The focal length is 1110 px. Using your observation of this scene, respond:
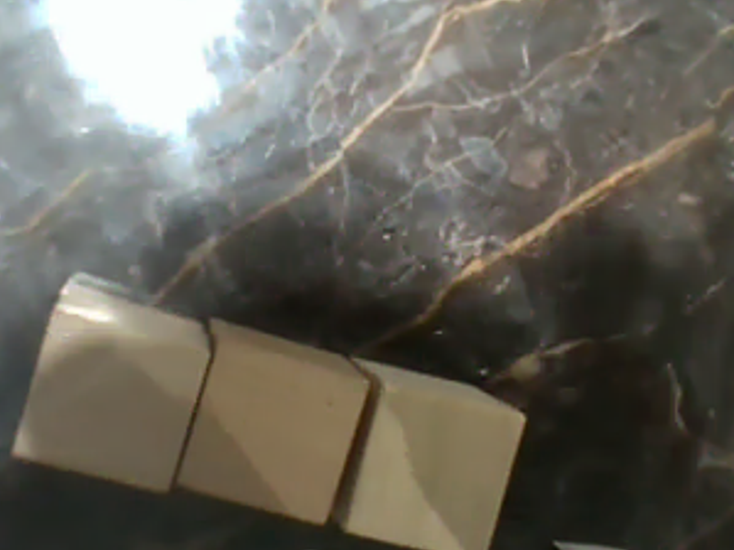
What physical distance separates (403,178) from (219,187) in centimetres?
3.9

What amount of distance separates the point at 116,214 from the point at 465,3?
84 mm

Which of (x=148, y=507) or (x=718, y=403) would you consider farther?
(x=718, y=403)

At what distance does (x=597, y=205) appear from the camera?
24.7 cm

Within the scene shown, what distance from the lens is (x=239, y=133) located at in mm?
229

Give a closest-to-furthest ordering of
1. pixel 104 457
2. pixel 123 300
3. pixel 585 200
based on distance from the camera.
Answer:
pixel 104 457, pixel 123 300, pixel 585 200

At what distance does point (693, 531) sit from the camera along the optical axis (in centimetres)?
25.9

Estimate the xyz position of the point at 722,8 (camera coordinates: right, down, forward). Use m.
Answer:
(0.074, -0.056, 0.249)

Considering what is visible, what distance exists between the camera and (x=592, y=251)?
248 mm

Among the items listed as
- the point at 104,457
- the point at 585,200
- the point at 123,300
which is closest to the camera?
the point at 104,457

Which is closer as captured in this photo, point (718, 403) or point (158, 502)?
point (158, 502)

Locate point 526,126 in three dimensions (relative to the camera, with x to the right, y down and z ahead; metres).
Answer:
(0.033, -0.031, 0.242)

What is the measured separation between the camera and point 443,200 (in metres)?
0.240

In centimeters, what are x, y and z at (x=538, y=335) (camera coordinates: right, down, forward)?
(3.7, 1.3, 24.7)

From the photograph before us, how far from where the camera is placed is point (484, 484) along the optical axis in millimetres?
215

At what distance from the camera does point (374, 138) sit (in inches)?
9.26

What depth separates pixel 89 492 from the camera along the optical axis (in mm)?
228

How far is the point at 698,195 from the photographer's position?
0.252 metres

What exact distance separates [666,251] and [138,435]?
0.404 ft

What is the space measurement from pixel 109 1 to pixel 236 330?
0.070 metres

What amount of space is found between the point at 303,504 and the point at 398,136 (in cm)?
8.0

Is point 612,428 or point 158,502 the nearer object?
point 158,502

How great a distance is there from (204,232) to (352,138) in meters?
0.036
